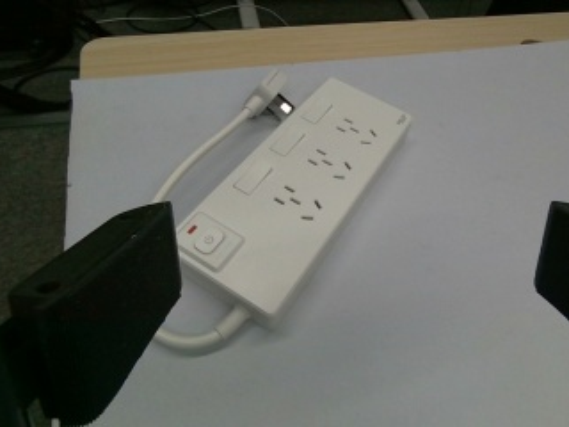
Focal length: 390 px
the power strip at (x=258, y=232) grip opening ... 9 centimeters
